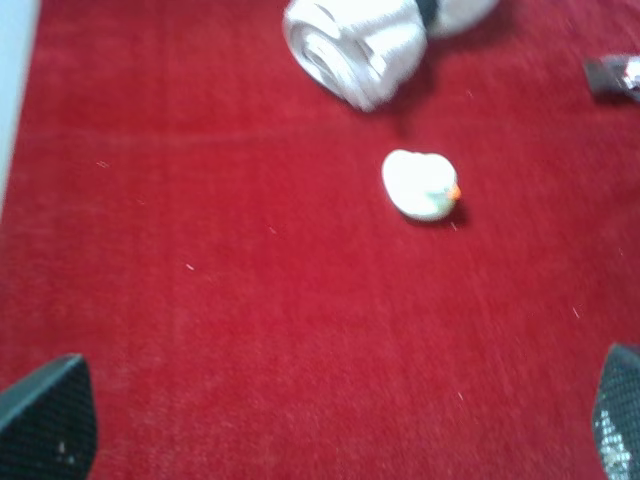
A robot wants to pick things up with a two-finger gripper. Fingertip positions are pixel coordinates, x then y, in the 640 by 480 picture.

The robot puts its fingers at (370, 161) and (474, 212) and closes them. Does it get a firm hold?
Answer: Yes

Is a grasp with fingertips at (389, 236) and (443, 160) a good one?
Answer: Yes

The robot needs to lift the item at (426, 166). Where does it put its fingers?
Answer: [[365, 169], [468, 221]]

